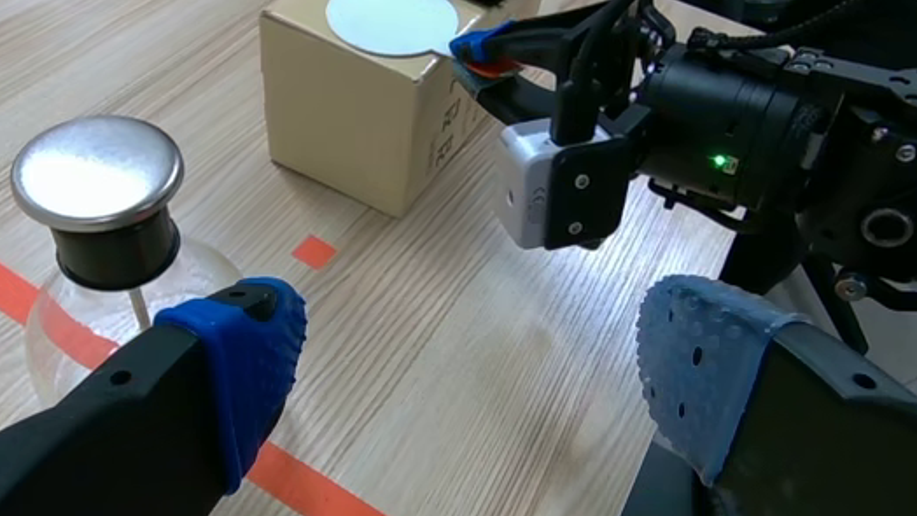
<question>Taking the cardboard box at pixel column 366, row 125 as reference, does the round metal cap at pixel column 93, row 174 lie to the right or left of it in the picture?
[A] left [B] right</question>
<answer>A</answer>
<question>Is the round metal cap at pixel column 93, row 174 narrow enough for gripper fingers that max out at 2.2 cm?
[A] Yes [B] No</question>
<answer>B</answer>
<question>Taking the cardboard box at pixel column 366, row 125 as the reference, is the round metal cap at pixel column 93, row 174 farther or closer from the camera's point of view?
[A] farther [B] closer</question>
<answer>B</answer>
<question>Compared with the white disc, is the round metal cap at pixel column 93, row 174 closer to the camera or farther from it?
[A] closer [B] farther</question>
<answer>A</answer>
<question>The round metal cap at pixel column 93, row 174 is the target. Which way does the white disc have to move in the image to reach it, right or left?
[A] left [B] right</question>
<answer>A</answer>
